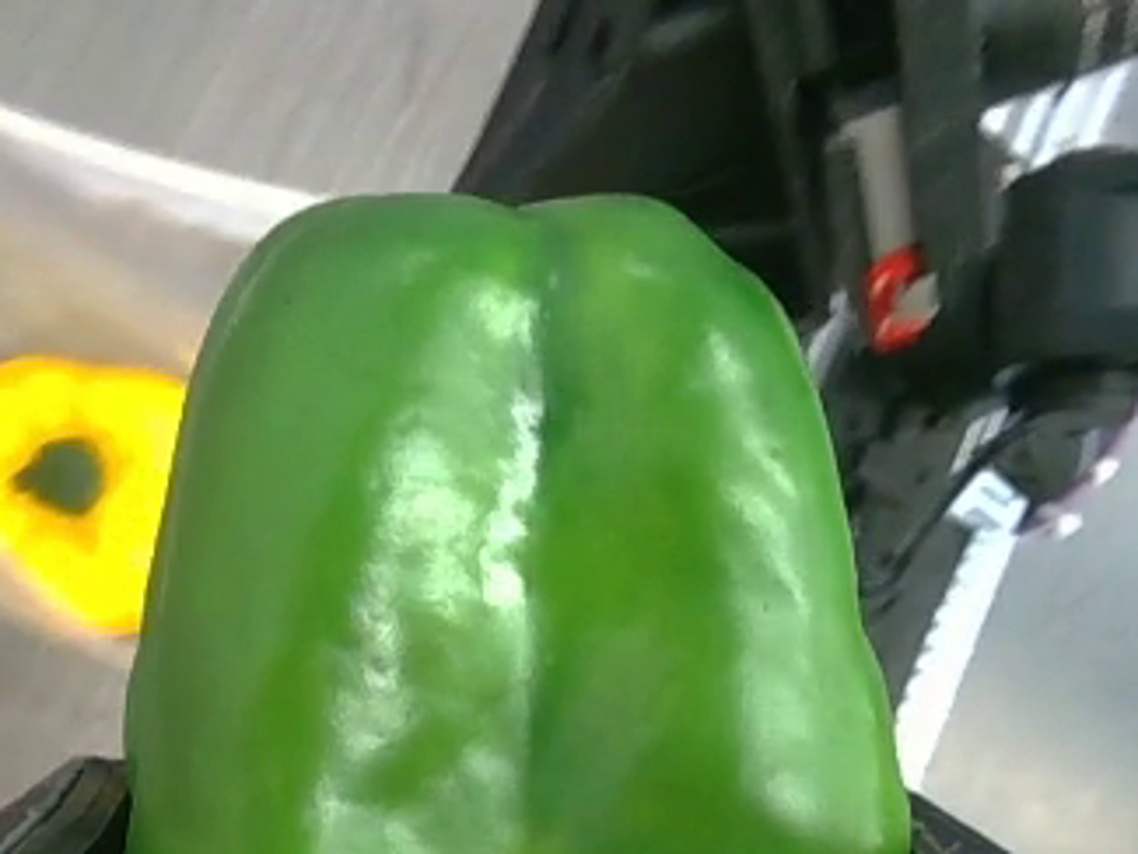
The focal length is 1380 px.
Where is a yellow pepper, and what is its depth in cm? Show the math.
Position in the image: (64, 446)
Edge pixels: (35, 578), (78, 361)
Apparent span = √((78 − 35)² + (578 − 361)²) = 221 px
True span ≈ 5.8 cm
Distance = focal length × true span / apparent span = 1380 × 5.8 / 221 = 36.2 cm
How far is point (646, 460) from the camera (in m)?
0.113
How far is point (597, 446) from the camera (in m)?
0.113
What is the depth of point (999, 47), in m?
0.193
